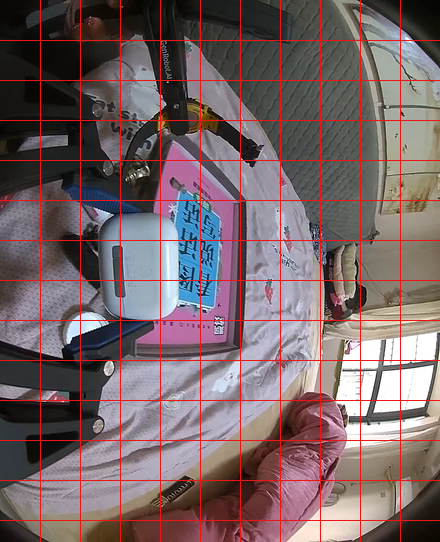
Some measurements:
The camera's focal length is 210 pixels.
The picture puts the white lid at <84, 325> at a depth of 173 mm.
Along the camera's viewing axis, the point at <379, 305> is 1939 mm out.
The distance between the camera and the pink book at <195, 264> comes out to 309 mm.
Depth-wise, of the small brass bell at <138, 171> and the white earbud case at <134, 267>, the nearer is the white earbud case.
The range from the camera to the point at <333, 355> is 2211 mm.
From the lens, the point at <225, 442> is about 357 mm away.
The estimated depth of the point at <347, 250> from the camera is 1591 mm.
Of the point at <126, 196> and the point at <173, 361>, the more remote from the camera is the point at <173, 361>.
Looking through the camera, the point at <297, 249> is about 804 mm away.
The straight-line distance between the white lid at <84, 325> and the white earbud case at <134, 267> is 124 mm.
